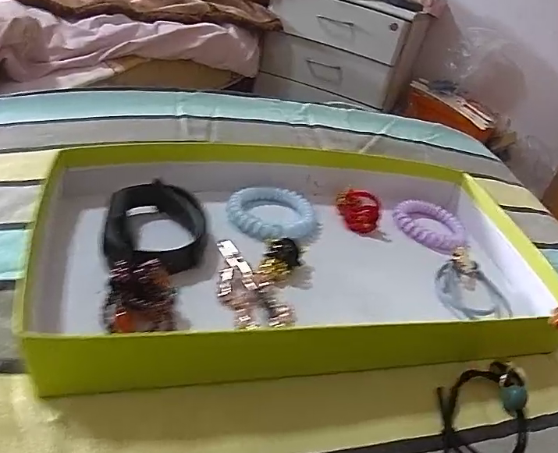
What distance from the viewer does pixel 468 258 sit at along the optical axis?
0.275 meters

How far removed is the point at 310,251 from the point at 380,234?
0.184 ft

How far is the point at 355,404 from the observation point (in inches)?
7.32

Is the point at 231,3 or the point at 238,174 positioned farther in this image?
the point at 231,3

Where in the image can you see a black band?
[149, 226]

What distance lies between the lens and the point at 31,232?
0.189 meters

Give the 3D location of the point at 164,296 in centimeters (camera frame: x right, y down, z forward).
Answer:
(-4.8, 2.8, 19.5)

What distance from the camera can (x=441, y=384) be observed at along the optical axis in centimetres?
20.4

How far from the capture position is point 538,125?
153.2 cm

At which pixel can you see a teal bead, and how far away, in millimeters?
(514,396), 196 millimeters

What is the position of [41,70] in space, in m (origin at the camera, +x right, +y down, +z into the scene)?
(-0.424, -0.316, 0.781)

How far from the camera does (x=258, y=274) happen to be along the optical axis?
23.0 cm

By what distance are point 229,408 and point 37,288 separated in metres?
0.096

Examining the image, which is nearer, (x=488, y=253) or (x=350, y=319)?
(x=350, y=319)

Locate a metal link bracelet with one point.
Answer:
[254, 292]

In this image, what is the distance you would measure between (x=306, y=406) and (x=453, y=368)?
0.082 meters

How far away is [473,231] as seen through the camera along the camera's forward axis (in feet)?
1.075

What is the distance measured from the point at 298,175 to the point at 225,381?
0.164 metres

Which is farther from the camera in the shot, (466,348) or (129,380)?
(466,348)

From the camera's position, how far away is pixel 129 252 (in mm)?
214
